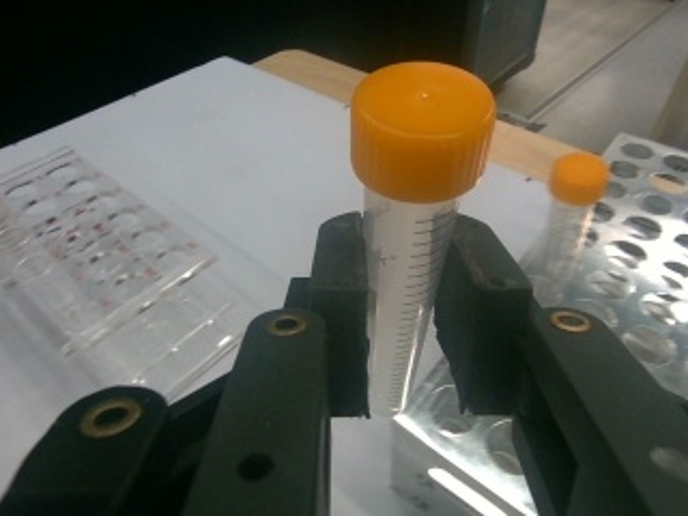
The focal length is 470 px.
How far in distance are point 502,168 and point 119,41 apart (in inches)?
30.78

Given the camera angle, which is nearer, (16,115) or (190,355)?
(190,355)

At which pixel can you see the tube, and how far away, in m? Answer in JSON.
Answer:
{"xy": [418, 248], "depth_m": 0.076}

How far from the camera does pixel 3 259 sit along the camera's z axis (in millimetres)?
238

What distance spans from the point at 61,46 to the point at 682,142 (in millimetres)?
1625

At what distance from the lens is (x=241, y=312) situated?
0.975ft

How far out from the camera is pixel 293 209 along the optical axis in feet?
1.20

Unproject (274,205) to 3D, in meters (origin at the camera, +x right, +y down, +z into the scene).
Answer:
(-0.054, -0.041, 0.369)

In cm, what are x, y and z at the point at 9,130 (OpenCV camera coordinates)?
(-52.8, -20.2, 75.9)

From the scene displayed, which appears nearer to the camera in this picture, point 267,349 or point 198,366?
point 267,349

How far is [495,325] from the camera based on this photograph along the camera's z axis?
0.08 m

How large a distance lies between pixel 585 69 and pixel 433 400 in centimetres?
233.7

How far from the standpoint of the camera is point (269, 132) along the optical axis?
0.45 metres

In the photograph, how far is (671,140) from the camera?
1.37 m

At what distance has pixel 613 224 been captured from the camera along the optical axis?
230 mm

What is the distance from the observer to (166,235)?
0.810 ft

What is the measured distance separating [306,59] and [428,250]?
58.7cm

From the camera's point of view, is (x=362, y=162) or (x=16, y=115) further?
(x=16, y=115)
